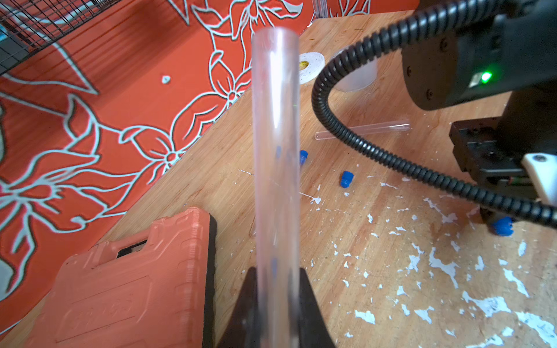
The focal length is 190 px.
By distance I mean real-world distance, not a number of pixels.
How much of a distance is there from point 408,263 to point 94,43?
0.58 meters

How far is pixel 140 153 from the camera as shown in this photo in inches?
17.89

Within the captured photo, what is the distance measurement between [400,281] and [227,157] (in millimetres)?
353

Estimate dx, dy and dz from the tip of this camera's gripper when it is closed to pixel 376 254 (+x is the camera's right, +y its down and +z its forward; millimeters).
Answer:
(111, 44, 135)

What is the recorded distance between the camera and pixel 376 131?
0.32 meters

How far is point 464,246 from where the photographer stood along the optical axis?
8.12 inches

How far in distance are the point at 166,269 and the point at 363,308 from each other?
0.24 m

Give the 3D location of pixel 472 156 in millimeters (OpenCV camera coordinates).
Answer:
(159, -9, 162)

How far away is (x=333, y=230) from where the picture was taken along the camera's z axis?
263mm

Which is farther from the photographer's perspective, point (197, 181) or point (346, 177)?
point (197, 181)

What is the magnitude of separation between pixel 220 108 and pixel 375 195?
46.8 cm

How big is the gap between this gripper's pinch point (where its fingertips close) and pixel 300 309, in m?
0.02

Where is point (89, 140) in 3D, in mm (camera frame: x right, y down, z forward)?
(-378, -51, 383)

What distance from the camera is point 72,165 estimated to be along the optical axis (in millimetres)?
377

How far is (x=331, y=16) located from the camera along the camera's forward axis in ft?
2.36

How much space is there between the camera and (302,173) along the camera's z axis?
1.092ft

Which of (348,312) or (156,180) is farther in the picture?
(156,180)

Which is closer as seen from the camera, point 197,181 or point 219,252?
point 219,252

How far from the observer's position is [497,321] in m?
0.17

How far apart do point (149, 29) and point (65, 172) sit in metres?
0.31

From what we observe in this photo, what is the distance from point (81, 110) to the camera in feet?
1.18

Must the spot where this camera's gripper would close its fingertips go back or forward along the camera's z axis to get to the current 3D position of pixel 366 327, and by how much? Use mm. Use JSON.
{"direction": "forward", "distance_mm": 103}

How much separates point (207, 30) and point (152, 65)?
155 millimetres

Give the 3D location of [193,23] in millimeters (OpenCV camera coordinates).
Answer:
(-204, -310, 446)

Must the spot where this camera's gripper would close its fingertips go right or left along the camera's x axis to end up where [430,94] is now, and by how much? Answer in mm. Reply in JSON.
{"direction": "right", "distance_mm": 98}

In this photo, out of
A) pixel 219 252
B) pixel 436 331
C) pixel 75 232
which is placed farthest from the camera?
pixel 75 232

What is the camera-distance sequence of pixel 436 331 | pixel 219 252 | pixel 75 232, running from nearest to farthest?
pixel 436 331
pixel 219 252
pixel 75 232
